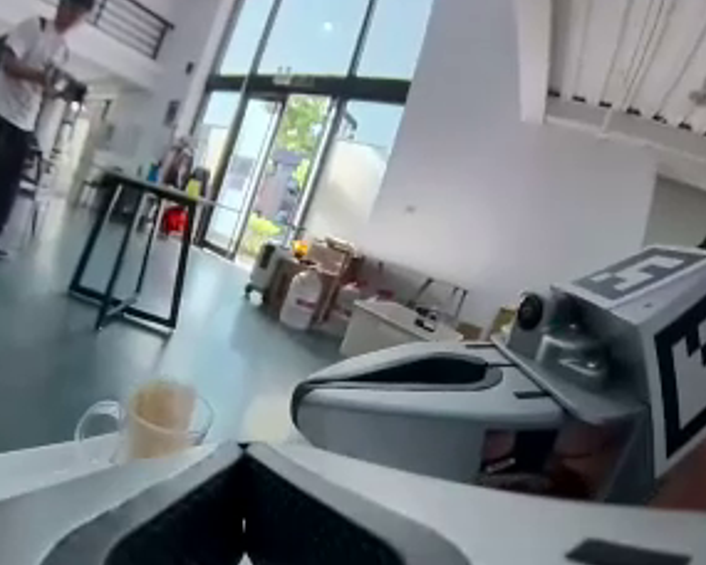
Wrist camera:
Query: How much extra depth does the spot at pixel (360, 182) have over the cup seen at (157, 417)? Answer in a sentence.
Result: Along the optical axis, the spot at pixel (360, 182) is offset behind the cup seen at (157, 417) by 402 cm.
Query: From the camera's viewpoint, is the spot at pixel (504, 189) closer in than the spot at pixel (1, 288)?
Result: no
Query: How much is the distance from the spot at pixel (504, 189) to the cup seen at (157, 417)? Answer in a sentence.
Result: In the real scene, the spot at pixel (504, 189) and the cup seen at (157, 417) are separated by 369 cm, point to point.
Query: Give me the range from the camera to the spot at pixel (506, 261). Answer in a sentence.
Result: The camera depth at the spot at pixel (506, 261) is 347 cm.
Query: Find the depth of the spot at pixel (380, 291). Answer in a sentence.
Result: The range from the camera to the spot at pixel (380, 291) is 349 cm.
